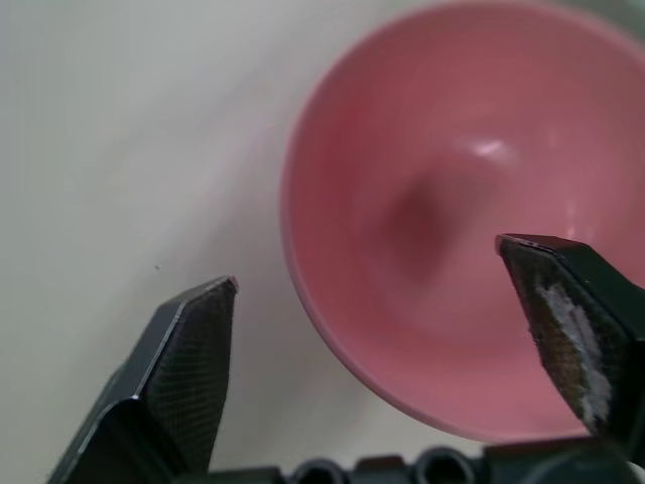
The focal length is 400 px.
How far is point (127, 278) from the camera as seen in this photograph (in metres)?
0.163

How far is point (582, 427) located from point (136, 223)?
0.168 metres

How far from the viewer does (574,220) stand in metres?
0.149

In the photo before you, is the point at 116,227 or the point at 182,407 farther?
the point at 116,227

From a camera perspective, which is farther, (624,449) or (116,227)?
(116,227)

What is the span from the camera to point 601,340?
0.066 metres

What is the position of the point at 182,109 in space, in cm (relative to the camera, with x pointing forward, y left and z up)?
(17.4, 5.9, 5.8)

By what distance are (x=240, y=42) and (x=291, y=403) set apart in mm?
157

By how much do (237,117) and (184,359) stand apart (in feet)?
0.420

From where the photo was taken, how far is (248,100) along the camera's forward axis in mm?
178

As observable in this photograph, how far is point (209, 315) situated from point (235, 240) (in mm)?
83

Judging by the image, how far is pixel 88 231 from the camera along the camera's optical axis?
165 mm

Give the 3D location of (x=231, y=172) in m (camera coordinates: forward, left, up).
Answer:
(0.172, 0.037, 0.030)

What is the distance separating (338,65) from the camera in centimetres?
11.9

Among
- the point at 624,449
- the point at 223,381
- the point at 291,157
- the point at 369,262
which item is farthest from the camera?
the point at 369,262

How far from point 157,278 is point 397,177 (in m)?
0.105

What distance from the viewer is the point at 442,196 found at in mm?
156

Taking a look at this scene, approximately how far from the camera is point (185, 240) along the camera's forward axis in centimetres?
16.7

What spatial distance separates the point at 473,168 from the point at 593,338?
10.1 cm

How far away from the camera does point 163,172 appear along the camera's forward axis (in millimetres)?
170

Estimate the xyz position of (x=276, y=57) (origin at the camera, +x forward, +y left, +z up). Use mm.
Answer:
(181, 19, 84)

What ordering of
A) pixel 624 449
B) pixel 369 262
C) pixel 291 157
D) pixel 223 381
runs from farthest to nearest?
pixel 369 262 > pixel 291 157 > pixel 223 381 > pixel 624 449

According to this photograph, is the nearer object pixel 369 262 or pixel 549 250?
pixel 549 250
